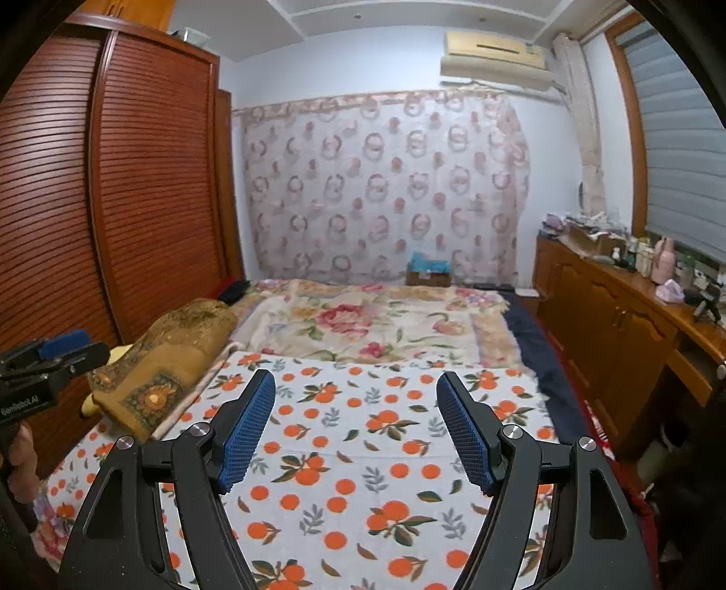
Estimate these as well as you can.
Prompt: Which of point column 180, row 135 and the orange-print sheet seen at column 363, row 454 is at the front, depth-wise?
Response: The nearer to the camera, of point column 180, row 135 and the orange-print sheet seen at column 363, row 454, is the orange-print sheet seen at column 363, row 454.

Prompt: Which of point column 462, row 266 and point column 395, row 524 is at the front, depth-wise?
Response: The nearer to the camera, of point column 462, row 266 and point column 395, row 524, is point column 395, row 524.

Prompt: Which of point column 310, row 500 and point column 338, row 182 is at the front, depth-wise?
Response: The nearer to the camera, of point column 310, row 500 and point column 338, row 182, is point column 310, row 500.

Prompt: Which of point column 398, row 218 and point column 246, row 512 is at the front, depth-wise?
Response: The nearer to the camera, of point column 398, row 218 and point column 246, row 512, is point column 246, row 512.

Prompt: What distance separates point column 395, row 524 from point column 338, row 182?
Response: The estimated distance from point column 338, row 182 to point column 395, row 524 is 210.5 cm.

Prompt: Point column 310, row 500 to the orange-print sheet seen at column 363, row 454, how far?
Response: The segment joining point column 310, row 500 and the orange-print sheet seen at column 363, row 454 has a length of 8.5 cm.

